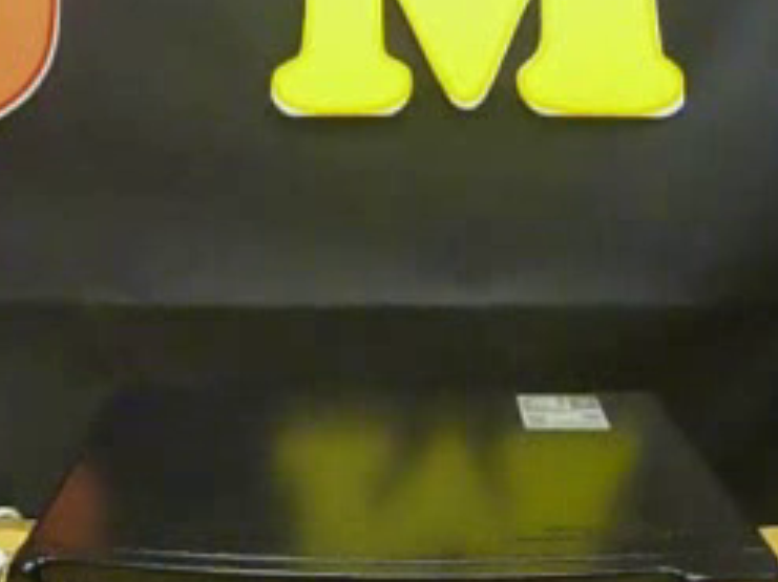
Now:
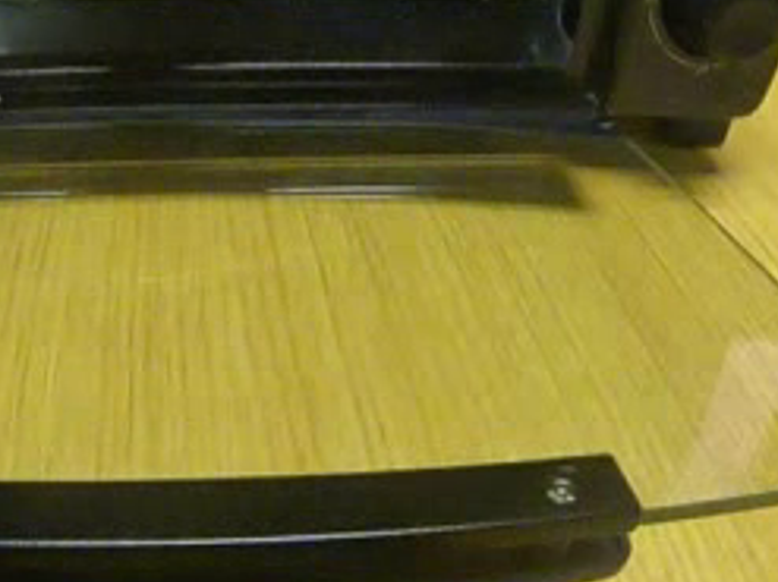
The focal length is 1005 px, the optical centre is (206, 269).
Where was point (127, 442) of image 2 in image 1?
out of view
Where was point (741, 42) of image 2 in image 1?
out of view
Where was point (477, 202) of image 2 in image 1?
out of view
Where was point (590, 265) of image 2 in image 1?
out of view
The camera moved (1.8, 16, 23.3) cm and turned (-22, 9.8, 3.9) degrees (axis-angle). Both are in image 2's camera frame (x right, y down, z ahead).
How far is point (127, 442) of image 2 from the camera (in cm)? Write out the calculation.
Match in image 1: out of view, so can't triangulate
Depth by eye ≈ 18.8 cm
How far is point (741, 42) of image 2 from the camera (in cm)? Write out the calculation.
Match in image 1: out of view, so can't triangulate
Depth by eye ≈ 22.6 cm
